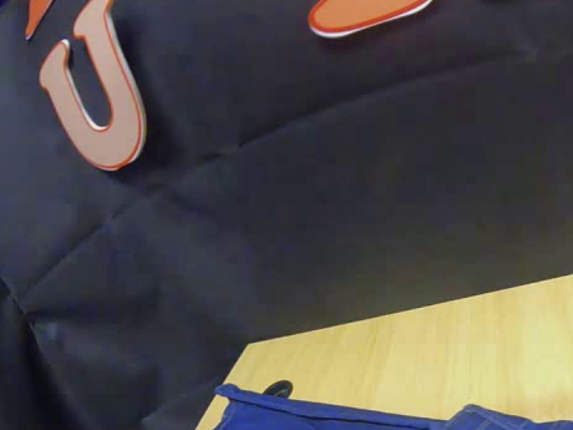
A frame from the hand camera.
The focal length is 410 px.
**Question:** How far away does pixel (192, 49) sit from the point where this was shot?
**Answer:** 40.9cm.

**Question:** What depth does the camera see pixel (246, 107) at?
**Answer:** Maybe 43.2cm.

**Question:** Pixel (434, 195) is how far from the camera?
**Answer:** Maybe 41.6cm.

**Question:** What's the range from the camera to pixel (140, 264)?
**Answer:** Close to 65.6cm.

**Question:** Say the depth of pixel (299, 110).
**Answer:** Depth: 41.4cm.

**Question:** Give the depth of pixel (525, 296) relative to the camera.
**Answer:** Looks like 42.4cm.

